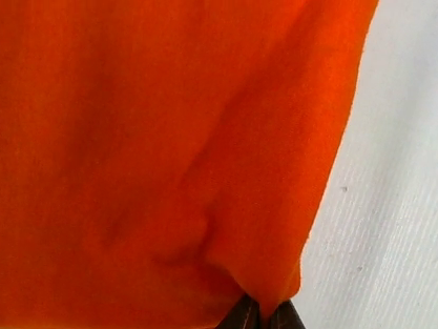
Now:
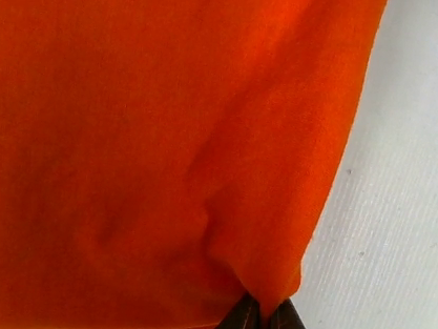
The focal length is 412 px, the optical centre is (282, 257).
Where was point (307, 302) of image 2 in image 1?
[304, 315]
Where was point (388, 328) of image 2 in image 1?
out of view
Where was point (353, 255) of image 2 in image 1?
[351, 270]
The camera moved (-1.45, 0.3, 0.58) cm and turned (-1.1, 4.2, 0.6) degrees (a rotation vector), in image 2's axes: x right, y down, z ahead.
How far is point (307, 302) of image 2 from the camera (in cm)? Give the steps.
Match in image 1: (304, 315)
Lens distortion: small
Without the rotation = (304, 315) rotated by (1.1, -4.2, -0.6) degrees = (274, 307)
Parallax in x = 274 - 307 = -33 px
Pixels from centre = 274 - 282 = -8 px
Depth = (focal length * move right - pixels from centre * move ahead) / parallax = (412 * (-1.45) - (-8) * 0.58) / (-33) = (-597.4 - (-4.64)) / (-33) = -592.76 / (-33) = 18.0 cm
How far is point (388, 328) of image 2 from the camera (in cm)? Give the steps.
Match in image 1: out of view, so can't triangulate
Depth ≈ 21.4 cm
